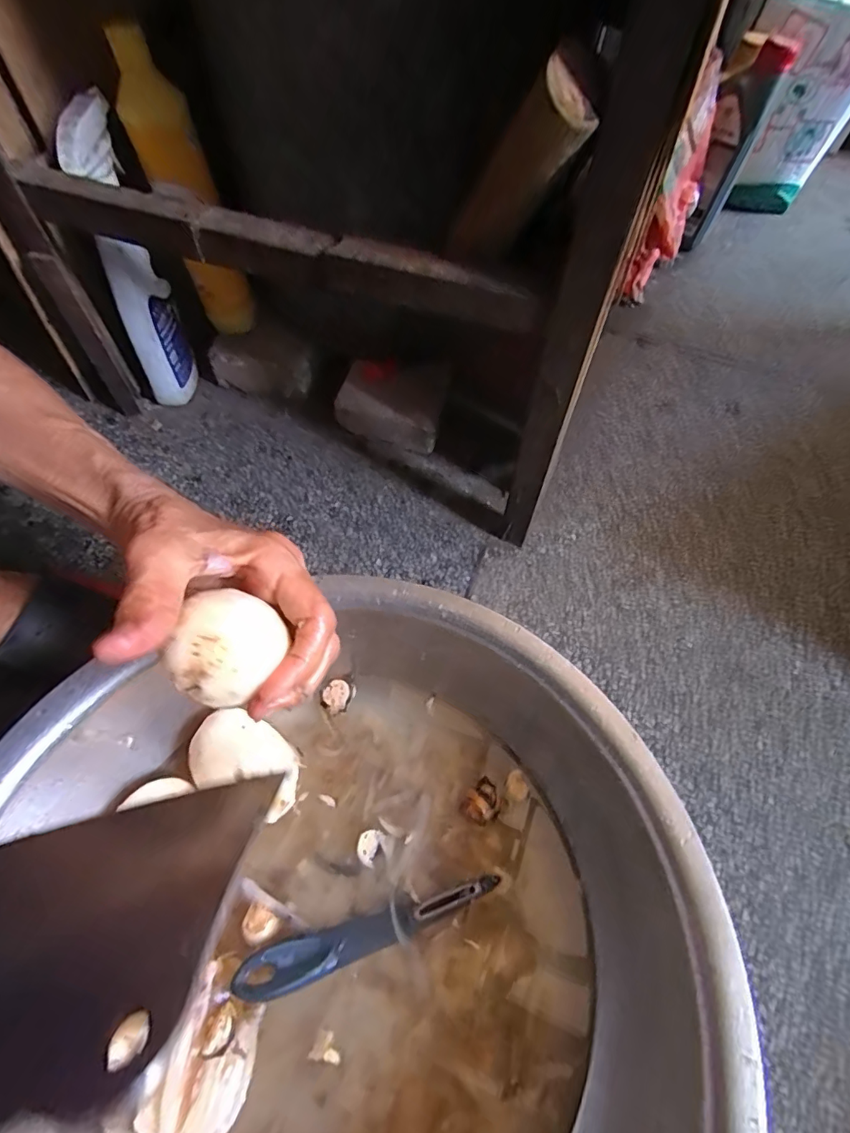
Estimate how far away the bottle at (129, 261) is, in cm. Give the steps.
Opposite edges: (71, 98), (176, 406)
Actual size ≈ 32.2 cm
Size in pixels = sqrt((176 - 71)^2 + (406 - 98)^2) = 325 px
Focal length ≈ 490 px
Distance from the camera = focal length * actual size / size in pixels = 490 * 32.2 / 325 = 48.5 cm
